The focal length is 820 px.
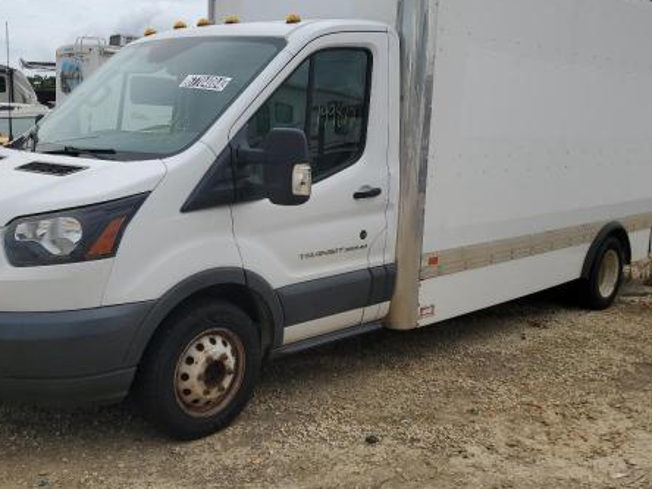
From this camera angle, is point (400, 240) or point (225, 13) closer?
point (400, 240)

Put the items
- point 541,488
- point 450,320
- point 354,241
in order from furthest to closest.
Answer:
1. point 450,320
2. point 354,241
3. point 541,488

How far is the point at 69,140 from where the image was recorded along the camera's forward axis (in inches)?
186

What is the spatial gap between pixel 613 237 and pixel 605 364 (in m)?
1.87

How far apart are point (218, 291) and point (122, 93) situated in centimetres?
145

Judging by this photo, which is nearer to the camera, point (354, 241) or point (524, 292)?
point (354, 241)

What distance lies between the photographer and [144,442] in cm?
442

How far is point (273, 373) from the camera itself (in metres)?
5.59

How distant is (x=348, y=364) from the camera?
232 inches

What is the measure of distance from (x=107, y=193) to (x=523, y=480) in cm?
251

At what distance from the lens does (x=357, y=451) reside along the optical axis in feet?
14.6

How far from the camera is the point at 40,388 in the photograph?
387cm

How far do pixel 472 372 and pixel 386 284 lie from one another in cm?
109

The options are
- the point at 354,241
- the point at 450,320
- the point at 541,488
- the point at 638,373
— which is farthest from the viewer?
the point at 450,320

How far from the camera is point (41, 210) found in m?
3.78

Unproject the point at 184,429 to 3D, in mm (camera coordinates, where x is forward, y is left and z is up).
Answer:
(4354, 753, -982)

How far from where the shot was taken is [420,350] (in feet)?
20.8

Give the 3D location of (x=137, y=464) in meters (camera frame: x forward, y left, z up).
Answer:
(4.18, 0.96, -1.12)

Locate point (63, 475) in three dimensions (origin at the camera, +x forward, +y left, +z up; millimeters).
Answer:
(4047, 1297, -1141)

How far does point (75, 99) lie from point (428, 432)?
3.01 meters

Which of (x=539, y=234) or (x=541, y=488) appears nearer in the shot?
(x=541, y=488)

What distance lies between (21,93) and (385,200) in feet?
67.3

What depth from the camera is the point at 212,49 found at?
4.89 meters
